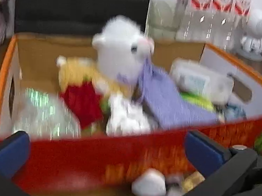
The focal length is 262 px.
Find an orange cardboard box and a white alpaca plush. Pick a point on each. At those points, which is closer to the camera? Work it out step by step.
Orange cardboard box: pixel (137, 155), depth ≈ 20.5 cm
White alpaca plush: pixel (123, 52), depth ≈ 28.5 cm
Depths: 20.5 < 28.5
Closer to the camera: orange cardboard box
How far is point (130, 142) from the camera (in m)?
0.20
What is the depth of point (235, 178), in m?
0.07
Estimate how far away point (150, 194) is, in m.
0.21
